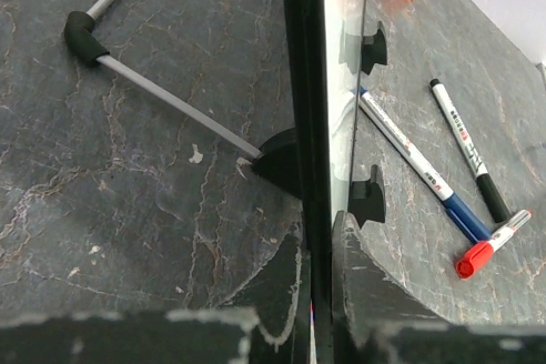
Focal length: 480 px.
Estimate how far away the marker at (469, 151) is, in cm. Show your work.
Real size ≈ 13.8 cm
Edge pixels: (433, 79), (504, 221)
Size in the image = √((504 − 433)² + (221 − 79)²) = 159 px
Depth = focal length × real size / size in the image = 480 × 13.8 / 159 = 41.7 cm
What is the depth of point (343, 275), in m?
0.097
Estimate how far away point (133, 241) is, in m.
0.177
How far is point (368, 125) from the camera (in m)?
0.330
